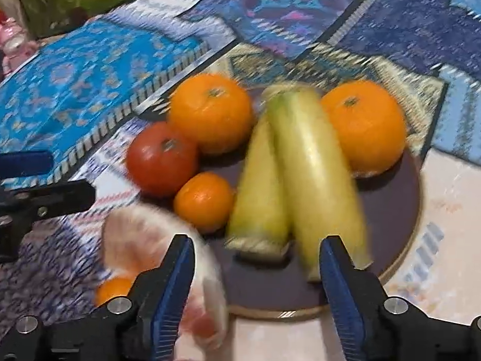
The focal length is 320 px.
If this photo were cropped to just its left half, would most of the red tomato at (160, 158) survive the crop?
yes

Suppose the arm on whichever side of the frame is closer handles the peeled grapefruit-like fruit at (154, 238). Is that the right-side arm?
no

